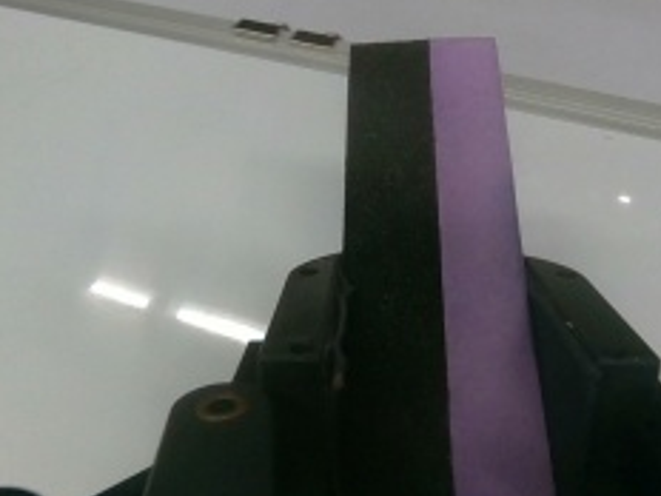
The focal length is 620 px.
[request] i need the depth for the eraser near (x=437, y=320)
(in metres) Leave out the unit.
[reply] 0.090
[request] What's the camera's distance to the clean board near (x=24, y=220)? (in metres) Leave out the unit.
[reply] 0.220
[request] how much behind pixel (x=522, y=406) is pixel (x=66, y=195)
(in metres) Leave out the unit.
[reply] 0.144
